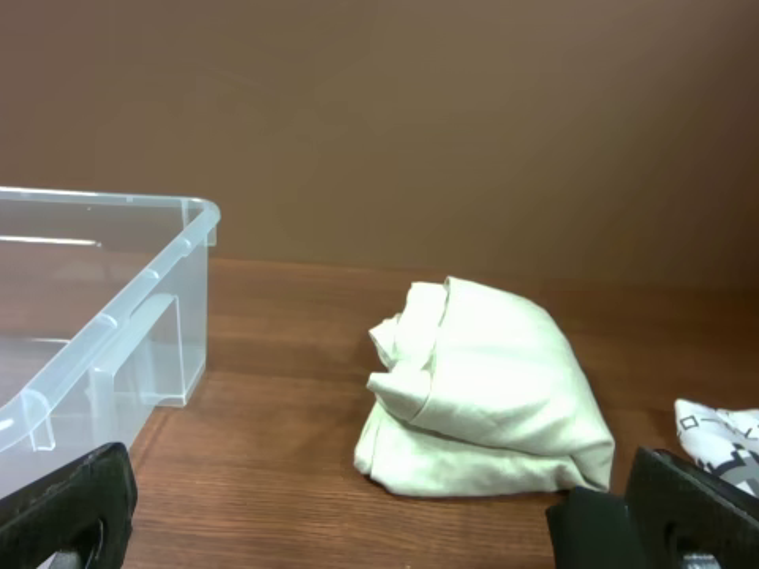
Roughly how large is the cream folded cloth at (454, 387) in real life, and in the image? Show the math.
Real size ≈ 15.4 cm
Endpoints: (367, 387), (589, 387)
Size in pixels = 589 - 367 = 222 px
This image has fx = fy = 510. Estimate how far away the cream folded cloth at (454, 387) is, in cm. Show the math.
Distance = focal length · real size / size in pixels = 510 · 15.4 / 222 = 35.4 cm
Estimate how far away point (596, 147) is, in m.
0.563
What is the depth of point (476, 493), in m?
0.326
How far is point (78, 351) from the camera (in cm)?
22.1
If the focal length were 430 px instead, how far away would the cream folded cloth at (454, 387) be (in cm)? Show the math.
Distance = focal length · real size / size in pixels = 430 · 15.4 / 222 = 29.8 cm
